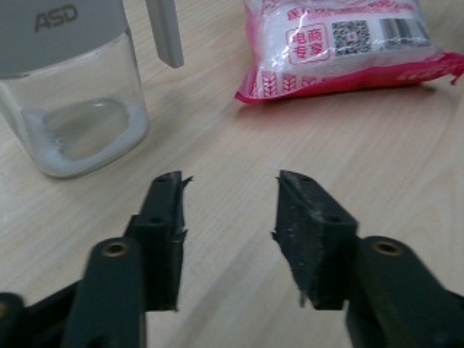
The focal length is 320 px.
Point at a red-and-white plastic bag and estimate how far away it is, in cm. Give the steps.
Position in the image: (332, 47)
Edge pixels: (253, 51), (442, 51)
Span in pixels = 442 - 253 = 189 px
Actual span ≈ 11.9 cm
Distance from the camera = focal length × actual span / span in pixels = 320 × 11.9 / 189 = 20.1 cm
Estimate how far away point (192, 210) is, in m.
0.162
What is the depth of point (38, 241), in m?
0.152
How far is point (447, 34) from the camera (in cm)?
28.7
